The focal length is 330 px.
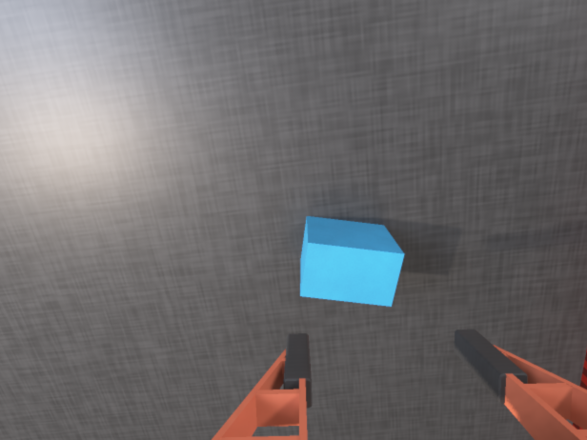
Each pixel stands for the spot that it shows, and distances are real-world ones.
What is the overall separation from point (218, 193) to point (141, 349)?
177mm

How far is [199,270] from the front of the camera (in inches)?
11.30

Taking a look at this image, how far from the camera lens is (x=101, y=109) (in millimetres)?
245

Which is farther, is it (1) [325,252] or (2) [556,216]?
(2) [556,216]

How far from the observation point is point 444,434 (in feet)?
1.125

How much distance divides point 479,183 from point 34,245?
37.5 cm

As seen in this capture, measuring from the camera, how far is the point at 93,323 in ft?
1.009

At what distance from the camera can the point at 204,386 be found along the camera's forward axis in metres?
0.329

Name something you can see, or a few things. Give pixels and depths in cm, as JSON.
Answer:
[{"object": "block", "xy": [349, 262], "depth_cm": 21.8}]

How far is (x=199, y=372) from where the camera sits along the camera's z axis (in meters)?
0.324

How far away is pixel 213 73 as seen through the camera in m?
0.235

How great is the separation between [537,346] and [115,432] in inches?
17.20

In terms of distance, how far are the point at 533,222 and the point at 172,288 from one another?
0.311 m

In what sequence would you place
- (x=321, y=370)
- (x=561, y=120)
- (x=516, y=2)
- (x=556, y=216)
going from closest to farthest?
(x=516, y=2)
(x=561, y=120)
(x=556, y=216)
(x=321, y=370)

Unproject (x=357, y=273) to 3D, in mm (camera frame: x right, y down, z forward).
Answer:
(44, 37, 221)

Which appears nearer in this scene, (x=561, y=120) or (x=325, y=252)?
(x=325, y=252)

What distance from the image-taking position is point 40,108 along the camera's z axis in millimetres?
246

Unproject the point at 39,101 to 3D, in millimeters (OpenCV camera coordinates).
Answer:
(-189, -89, 244)
